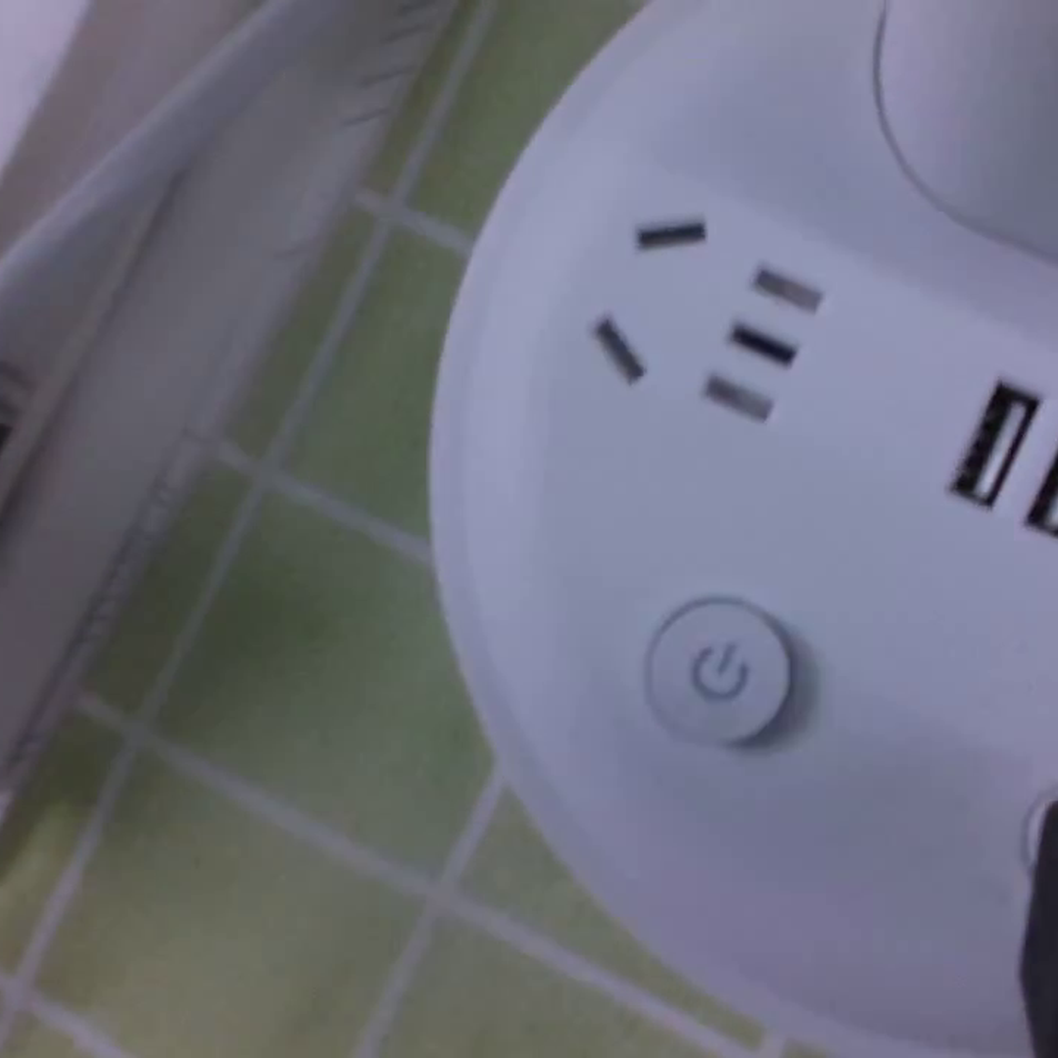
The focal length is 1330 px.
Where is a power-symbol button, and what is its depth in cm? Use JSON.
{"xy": [720, 673], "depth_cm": 15.3}
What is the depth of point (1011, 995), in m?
0.15
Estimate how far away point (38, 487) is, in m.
0.18
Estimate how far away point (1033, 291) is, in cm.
15.3
